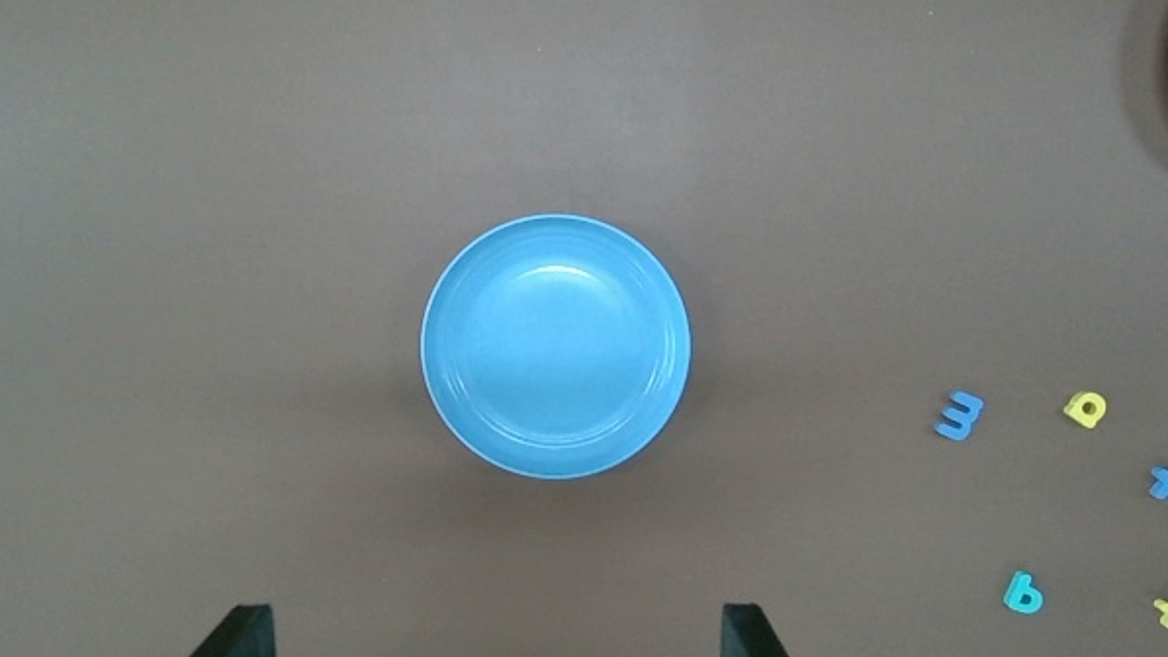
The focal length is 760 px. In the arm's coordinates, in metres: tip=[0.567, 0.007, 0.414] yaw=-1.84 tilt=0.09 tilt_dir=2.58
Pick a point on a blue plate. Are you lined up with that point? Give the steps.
Blue plate: at (556, 327)
Where the gripper would land: (548, 322)
Offset right in the picture ≈ 0.006 m
Offset up in the picture ≈ -0.003 m
Picture right, in the arm's axes = (cos(yaw), sin(yaw)) = (cos(-1.84), sin(-1.84)) = (-0.266, -0.964)
Picture up, in the arm's axes = (-sin(yaw), cos(yaw)) = (0.964, -0.266)
Move = offset right · picture right + offset up · picture up = 0.006 · (-0.266, -0.964) + (-0.003) · (0.964, -0.266) = (-0.004, -0.005) m
Goal = tip + move = (0.567, 0.007) + (-0.004, -0.005) = (0.563, 0.002) m
Length of the move = √((-0.004)² + (-0.005)²) = 0.006 m
Lined up (within 0.02 m)? 0.006 < 0.02, so yes
